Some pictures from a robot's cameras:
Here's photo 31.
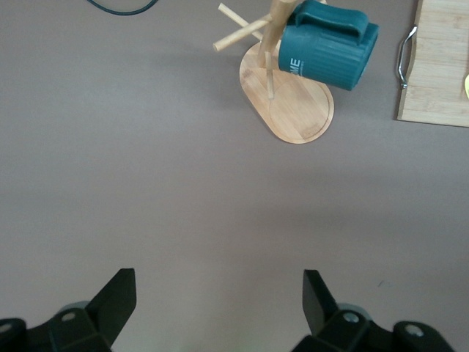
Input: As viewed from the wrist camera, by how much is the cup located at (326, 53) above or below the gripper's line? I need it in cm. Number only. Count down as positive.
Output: -18.9
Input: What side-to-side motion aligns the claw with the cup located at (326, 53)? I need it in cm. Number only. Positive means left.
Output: -11.1
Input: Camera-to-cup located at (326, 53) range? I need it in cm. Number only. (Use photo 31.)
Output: 31.9
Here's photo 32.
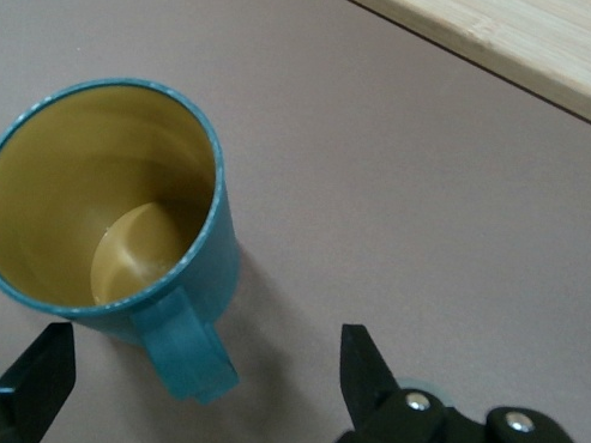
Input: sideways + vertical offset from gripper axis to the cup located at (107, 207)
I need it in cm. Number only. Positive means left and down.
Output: [+5.3, -4.1]
